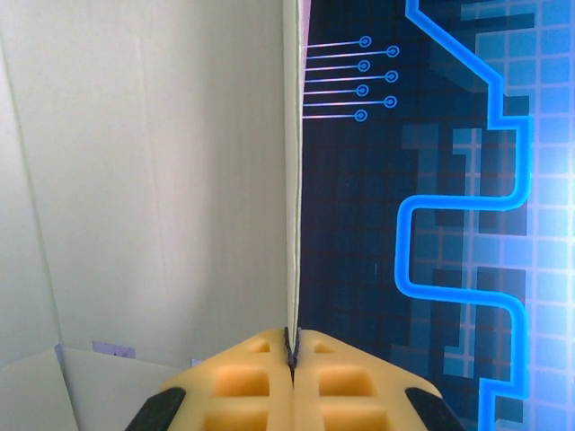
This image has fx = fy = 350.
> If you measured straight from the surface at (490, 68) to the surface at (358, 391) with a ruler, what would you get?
19.9 in
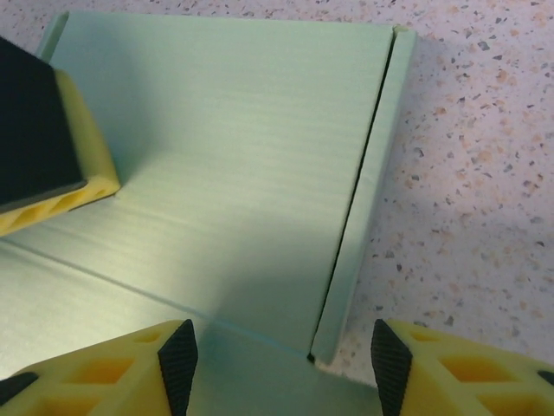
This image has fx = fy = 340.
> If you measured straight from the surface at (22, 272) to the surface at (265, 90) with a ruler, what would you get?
4.2 in
